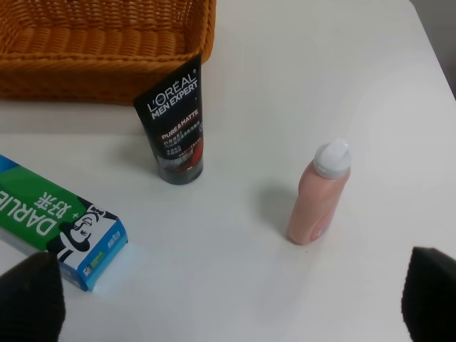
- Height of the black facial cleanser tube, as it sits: 12 centimeters
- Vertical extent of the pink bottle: 11 centimeters
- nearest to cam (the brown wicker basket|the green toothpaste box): The green toothpaste box
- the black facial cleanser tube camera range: 37 centimeters
